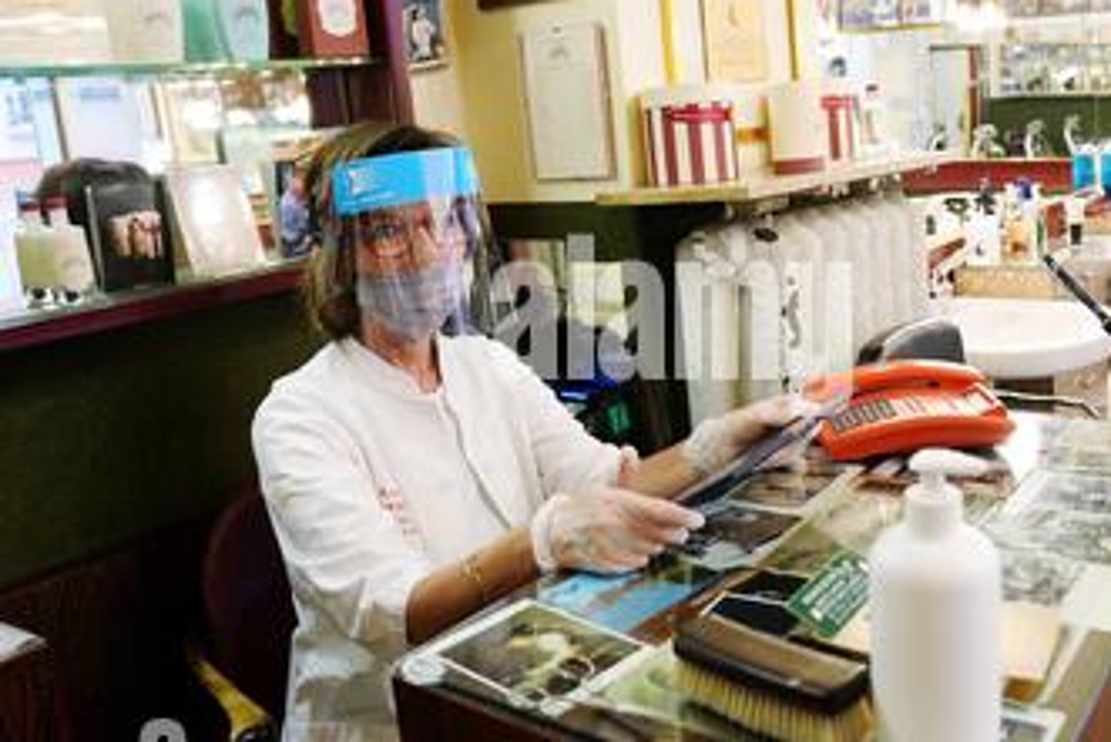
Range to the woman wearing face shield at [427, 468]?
~76.4 in
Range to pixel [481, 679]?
~57.3 in
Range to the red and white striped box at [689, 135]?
~96.7 in
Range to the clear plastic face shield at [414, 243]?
~73.7 in
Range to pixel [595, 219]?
~102.6 in
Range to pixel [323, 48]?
~88.2 in
